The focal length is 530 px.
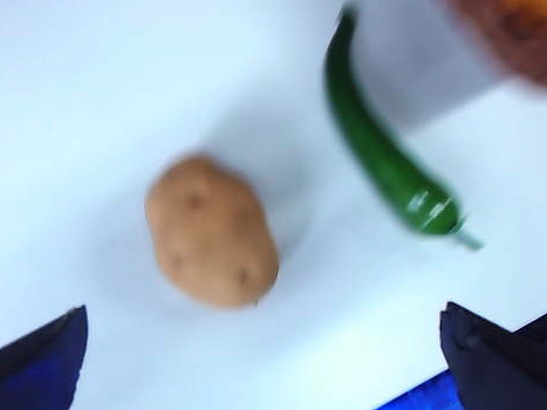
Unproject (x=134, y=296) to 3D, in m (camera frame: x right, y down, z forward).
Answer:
(-0.088, 0.058, 0.332)

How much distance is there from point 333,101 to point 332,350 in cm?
15.2

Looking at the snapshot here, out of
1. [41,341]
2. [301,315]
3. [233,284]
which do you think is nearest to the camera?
[41,341]

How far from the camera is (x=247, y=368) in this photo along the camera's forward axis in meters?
0.325

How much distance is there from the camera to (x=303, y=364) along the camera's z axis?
0.325 metres

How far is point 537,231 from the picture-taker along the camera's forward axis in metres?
0.334

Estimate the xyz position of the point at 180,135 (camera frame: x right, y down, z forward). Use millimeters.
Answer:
(-61, -46, 349)

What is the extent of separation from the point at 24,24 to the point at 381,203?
0.888 feet

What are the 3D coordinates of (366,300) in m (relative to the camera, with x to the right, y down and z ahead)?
(0.057, 0.059, 0.329)

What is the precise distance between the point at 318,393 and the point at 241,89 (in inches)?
7.84

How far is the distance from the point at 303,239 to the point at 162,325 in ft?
0.340

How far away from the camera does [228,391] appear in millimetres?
323

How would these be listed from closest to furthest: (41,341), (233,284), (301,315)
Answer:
(41,341) < (233,284) < (301,315)

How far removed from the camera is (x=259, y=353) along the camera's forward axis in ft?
1.070

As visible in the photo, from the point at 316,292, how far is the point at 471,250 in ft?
0.327

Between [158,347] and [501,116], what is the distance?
0.855 feet

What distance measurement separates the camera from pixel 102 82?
0.358 m

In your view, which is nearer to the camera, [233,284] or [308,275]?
[233,284]

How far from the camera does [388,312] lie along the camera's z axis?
12.92 inches

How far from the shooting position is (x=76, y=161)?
0.349 metres

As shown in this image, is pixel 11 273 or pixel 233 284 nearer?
pixel 233 284

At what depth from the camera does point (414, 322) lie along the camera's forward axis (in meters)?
0.328
